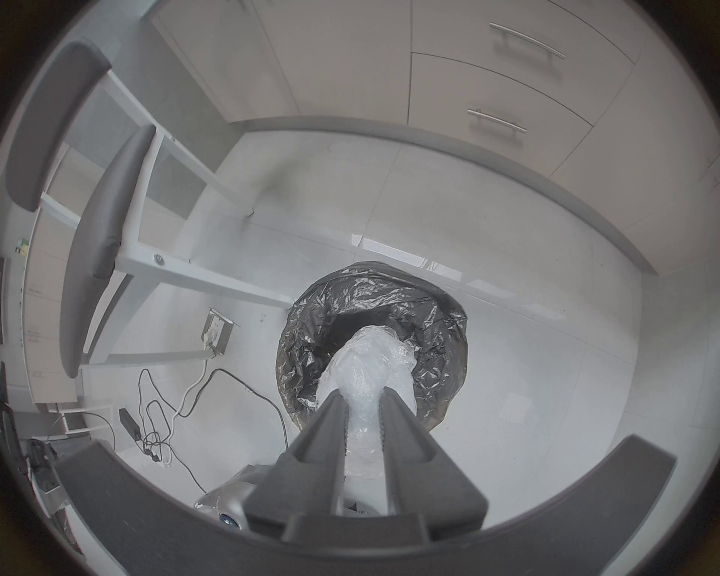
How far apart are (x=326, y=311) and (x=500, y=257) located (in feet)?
1.675

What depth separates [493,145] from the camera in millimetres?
396

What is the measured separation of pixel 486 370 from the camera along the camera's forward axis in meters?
0.422

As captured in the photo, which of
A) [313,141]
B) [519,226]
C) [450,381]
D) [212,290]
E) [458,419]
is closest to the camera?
[450,381]

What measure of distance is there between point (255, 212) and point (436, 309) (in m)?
0.659

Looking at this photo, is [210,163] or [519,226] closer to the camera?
[519,226]

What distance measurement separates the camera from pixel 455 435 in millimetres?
398

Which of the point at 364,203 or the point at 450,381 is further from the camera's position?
the point at 364,203

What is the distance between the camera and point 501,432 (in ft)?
1.245

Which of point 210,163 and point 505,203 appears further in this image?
point 210,163

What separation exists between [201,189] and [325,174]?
23.71 inches

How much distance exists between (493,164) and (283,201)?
71.4cm

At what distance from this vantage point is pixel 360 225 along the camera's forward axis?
0.539 metres

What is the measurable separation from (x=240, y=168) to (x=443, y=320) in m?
0.932

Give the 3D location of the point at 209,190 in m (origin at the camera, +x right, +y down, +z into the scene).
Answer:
(-0.670, -0.434, 0.674)

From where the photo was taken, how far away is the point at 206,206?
25.65 inches

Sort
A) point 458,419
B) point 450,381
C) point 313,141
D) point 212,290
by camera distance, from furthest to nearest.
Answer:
1. point 313,141
2. point 458,419
3. point 212,290
4. point 450,381

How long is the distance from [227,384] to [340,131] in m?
0.973

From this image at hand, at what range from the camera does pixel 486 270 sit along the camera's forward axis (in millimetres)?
470

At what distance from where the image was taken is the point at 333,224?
0.551 metres

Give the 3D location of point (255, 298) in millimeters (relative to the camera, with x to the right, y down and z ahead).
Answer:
(-205, 20, 355)

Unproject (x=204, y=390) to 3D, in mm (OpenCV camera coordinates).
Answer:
(-526, 348, 500)

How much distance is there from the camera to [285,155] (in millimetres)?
638
